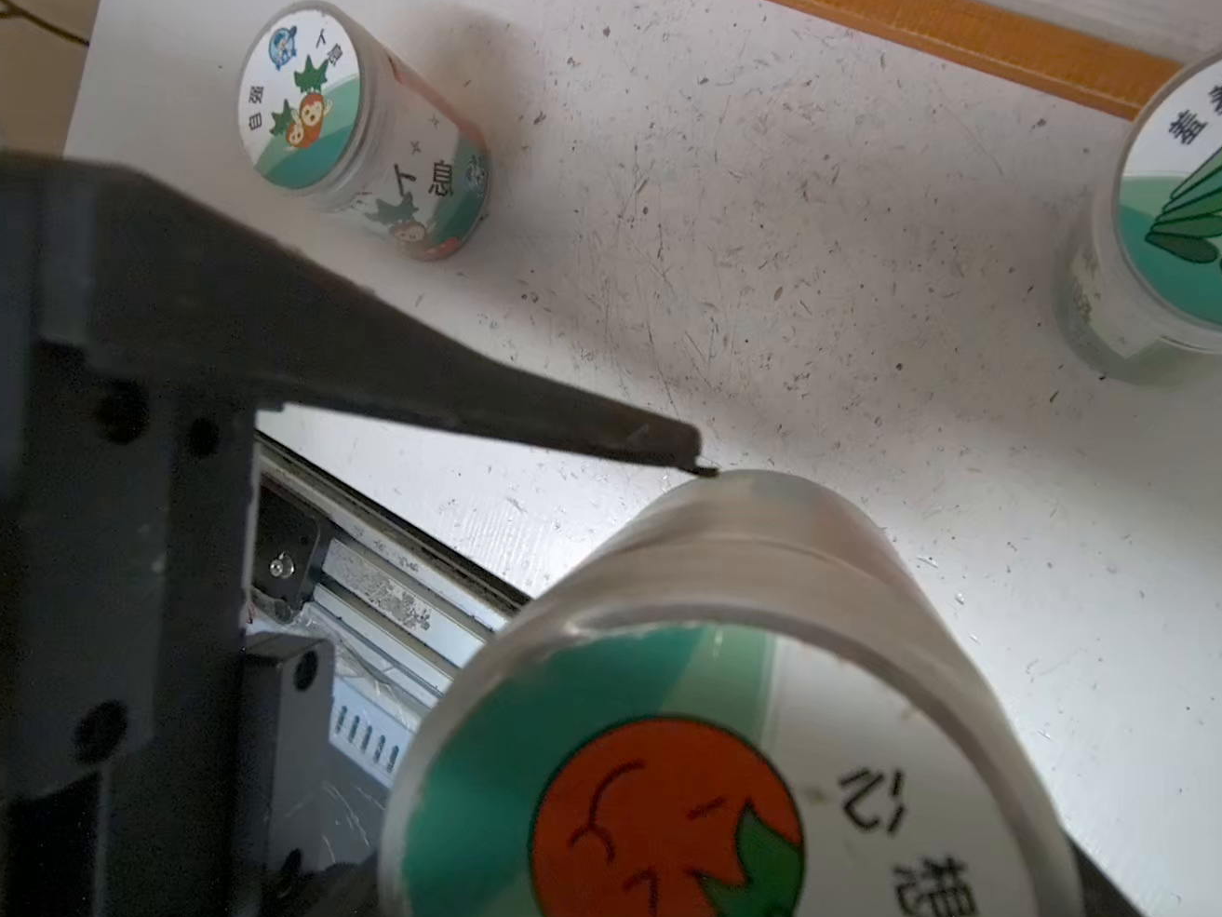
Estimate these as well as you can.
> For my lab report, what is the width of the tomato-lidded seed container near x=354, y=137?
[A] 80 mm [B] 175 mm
A
